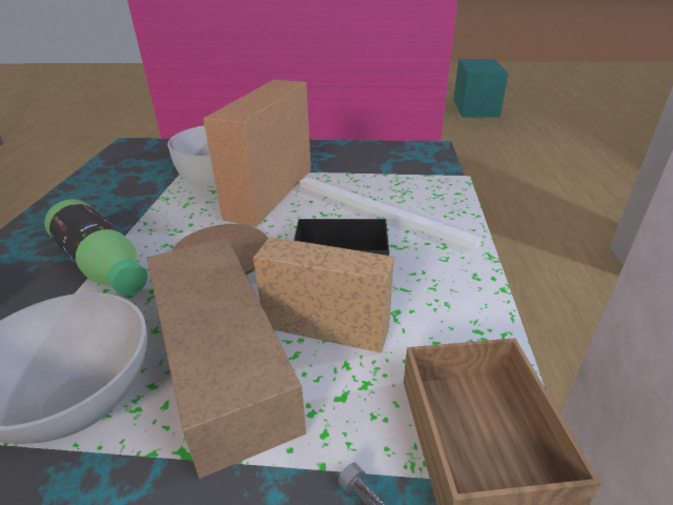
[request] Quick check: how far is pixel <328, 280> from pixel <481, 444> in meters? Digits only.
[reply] 0.15
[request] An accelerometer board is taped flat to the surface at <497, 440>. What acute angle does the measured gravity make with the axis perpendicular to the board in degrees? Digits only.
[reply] 0
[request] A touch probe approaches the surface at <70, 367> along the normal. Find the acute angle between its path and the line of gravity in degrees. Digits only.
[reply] 41
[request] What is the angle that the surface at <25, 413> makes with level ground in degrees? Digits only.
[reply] 41
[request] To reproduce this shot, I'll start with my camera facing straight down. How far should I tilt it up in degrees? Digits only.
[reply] 55
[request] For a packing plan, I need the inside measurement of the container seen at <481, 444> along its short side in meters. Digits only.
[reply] 0.07
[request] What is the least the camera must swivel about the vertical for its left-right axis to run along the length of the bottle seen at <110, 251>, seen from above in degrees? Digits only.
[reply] 45
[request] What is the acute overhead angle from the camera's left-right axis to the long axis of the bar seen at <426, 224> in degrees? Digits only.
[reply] 39
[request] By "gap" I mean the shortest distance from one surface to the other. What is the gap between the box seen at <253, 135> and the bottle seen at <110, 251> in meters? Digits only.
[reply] 0.11
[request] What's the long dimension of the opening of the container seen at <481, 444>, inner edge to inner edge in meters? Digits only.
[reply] 0.10
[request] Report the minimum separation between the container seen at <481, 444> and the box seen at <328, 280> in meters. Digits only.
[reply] 0.03
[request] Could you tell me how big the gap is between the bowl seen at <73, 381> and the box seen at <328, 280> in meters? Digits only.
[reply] 0.08
